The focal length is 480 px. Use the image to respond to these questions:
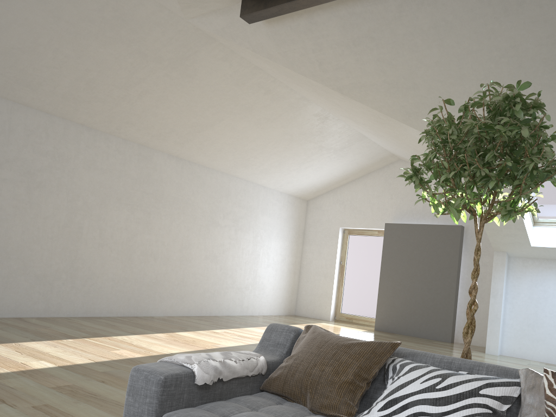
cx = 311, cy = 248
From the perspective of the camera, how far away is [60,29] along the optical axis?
17.1ft

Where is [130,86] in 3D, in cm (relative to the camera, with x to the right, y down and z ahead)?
(-238, -214, 636)

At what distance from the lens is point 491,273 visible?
29.9 ft

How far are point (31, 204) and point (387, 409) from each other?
6.26 meters

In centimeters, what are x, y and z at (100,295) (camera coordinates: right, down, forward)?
(-321, 71, 734)

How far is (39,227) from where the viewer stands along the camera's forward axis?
21.4ft

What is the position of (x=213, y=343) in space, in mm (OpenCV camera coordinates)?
(-1208, 1181, 5960)

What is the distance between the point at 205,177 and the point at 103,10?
13.2ft

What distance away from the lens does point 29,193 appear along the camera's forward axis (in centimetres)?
641

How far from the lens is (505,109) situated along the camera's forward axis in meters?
2.11

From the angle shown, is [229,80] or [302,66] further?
[229,80]

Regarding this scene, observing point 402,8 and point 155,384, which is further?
point 402,8

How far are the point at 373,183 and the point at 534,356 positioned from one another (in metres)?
4.88

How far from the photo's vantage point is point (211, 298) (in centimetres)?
924

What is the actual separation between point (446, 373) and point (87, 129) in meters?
6.78

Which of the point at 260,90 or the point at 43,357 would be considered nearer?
the point at 43,357

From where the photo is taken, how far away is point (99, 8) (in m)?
5.07

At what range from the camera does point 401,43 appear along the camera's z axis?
480 centimetres

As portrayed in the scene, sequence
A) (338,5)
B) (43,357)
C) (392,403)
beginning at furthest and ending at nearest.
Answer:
(338,5), (43,357), (392,403)

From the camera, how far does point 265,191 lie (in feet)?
34.0

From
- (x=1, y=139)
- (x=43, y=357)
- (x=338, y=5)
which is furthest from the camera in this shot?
(x=1, y=139)

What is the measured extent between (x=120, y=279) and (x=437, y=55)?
565 cm

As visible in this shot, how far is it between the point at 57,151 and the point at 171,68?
2031 millimetres
